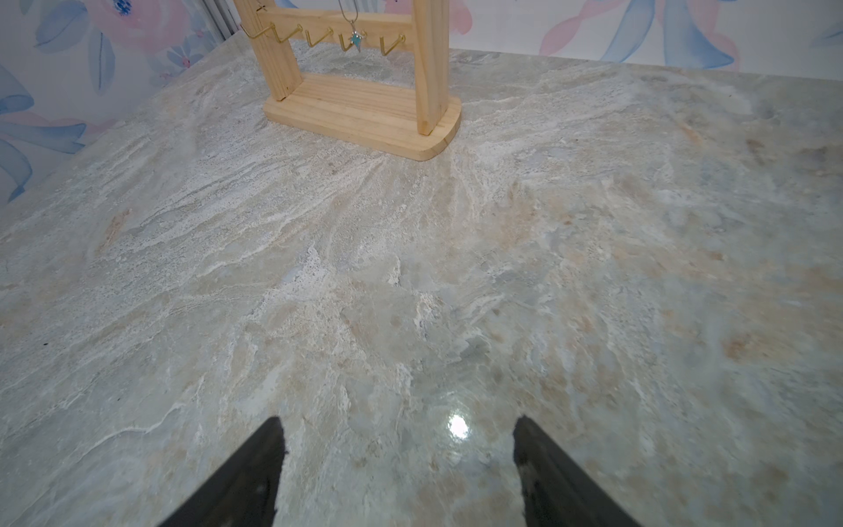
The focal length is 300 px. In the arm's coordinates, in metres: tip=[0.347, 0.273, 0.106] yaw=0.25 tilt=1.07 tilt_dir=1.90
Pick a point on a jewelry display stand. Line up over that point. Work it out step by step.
Jewelry display stand: pixel (402, 121)
Spot straight below the gripper: (427, 455)
Error right in the image ≈ -0.016 m
Error up in the image ≈ 0.288 m
Image right, in the arm's axes = (cos(yaw), sin(yaw)) = (cos(0.25), sin(0.25)) = (0.969, 0.247)
Image up, in the arm's axes = (-sin(yaw), cos(yaw)) = (-0.247, 0.969)
Move = error right · image right + error up · image up = -0.016 · (0.969, 0.247) + 0.288 · (-0.247, 0.969) = (-0.087, 0.275) m
New position = tip + move = (0.347, 0.273) + (-0.087, 0.275) = (0.260, 0.548) m
Length of the move = √((-0.087)² + 0.275²) = 0.288 m
Lined up before moving (within 0.02 m)? 0.288 ≥ 0.02, so no
